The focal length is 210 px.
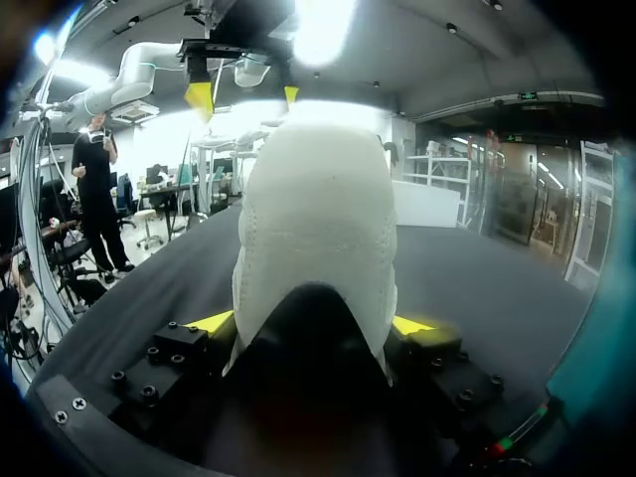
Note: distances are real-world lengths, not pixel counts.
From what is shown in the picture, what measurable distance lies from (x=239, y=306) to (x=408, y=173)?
5245 millimetres

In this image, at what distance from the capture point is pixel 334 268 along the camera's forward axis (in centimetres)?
7.3

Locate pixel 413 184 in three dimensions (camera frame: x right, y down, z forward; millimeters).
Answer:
(234, -130, 427)

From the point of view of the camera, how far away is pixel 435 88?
109.59 inches

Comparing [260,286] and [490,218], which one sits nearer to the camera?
[260,286]

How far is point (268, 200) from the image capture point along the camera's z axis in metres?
0.073

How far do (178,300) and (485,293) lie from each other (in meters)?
0.315

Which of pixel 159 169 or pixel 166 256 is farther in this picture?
pixel 159 169

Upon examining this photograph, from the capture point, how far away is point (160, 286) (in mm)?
169

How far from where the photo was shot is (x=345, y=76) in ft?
11.175

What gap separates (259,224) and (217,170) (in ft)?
12.605

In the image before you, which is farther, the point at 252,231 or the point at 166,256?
the point at 166,256

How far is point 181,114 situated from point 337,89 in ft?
11.682

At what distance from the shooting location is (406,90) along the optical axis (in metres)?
3.441

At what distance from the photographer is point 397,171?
4.564 meters

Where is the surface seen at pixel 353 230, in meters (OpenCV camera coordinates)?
(0.015, -0.004, 0.073)

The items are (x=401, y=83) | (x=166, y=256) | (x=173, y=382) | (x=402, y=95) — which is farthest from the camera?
(x=402, y=95)

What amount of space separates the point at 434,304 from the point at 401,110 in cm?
556.0

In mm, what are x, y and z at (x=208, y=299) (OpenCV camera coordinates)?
(-89, 51, 162)

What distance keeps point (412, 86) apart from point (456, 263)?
485.9 centimetres

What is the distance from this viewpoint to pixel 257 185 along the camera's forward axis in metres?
0.074

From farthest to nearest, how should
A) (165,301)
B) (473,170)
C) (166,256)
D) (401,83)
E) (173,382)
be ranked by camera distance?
(401,83)
(473,170)
(166,256)
(165,301)
(173,382)

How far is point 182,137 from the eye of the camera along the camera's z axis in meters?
3.597
